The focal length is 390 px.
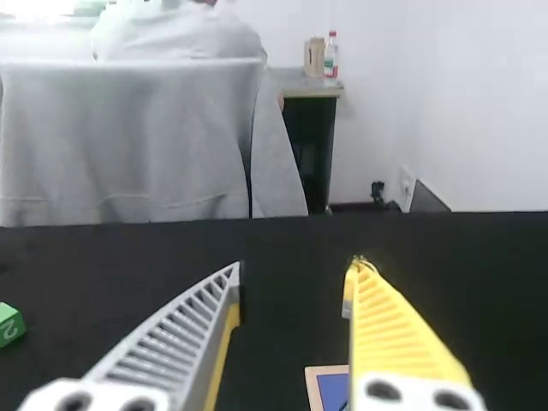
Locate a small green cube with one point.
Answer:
(8, 324)

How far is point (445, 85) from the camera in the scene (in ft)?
4.93

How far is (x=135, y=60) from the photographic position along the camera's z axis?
0.70 metres

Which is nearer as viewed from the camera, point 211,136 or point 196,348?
point 196,348

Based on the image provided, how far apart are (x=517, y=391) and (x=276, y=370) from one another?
0.22 m

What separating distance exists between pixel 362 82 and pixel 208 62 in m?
1.33

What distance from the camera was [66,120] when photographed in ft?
2.17

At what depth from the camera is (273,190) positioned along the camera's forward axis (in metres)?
0.75

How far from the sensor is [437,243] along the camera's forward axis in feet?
1.87

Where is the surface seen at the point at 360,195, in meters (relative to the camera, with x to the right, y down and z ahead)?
(0.507, -0.025, 2.057)

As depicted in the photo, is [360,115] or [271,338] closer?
[271,338]

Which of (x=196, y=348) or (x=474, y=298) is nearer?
(x=196, y=348)

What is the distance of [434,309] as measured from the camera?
1.485ft

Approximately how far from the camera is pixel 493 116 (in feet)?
4.17

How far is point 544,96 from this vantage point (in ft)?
3.49

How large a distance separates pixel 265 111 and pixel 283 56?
117.9cm

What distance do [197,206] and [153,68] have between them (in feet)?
0.83

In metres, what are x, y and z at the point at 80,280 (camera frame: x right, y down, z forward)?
(-0.246, 0.107, 0.523)
